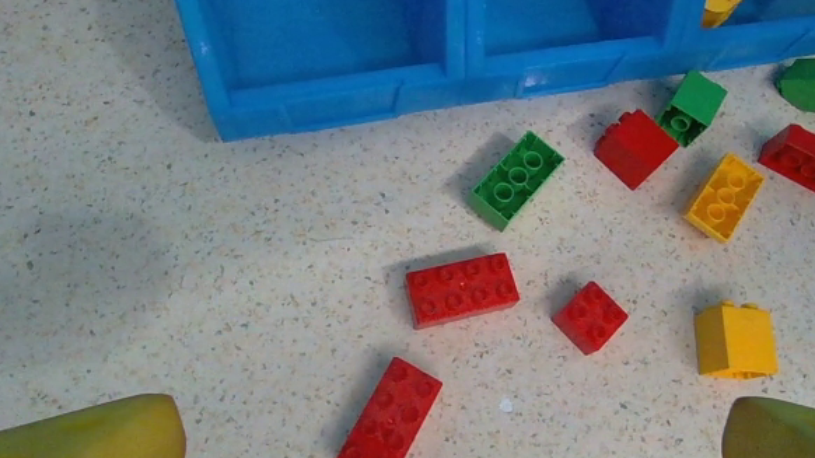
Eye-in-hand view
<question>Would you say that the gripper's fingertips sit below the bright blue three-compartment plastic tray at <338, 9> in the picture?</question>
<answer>Yes</answer>
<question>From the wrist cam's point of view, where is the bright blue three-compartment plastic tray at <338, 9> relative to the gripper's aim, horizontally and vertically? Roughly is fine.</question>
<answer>Left: 9 centimetres, up: 3 centimetres</answer>
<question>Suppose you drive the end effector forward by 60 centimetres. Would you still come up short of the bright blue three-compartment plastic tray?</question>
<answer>No</answer>
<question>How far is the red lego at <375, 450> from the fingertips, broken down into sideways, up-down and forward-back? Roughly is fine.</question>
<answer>Left: 4 centimetres, down: 16 centimetres, forward: 13 centimetres</answer>
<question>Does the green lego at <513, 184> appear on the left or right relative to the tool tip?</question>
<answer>Right</answer>
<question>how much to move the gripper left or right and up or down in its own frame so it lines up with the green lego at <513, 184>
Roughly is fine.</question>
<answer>Right: 4 centimetres, down: 6 centimetres</answer>
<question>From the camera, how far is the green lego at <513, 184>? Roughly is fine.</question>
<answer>About 35 centimetres</answer>
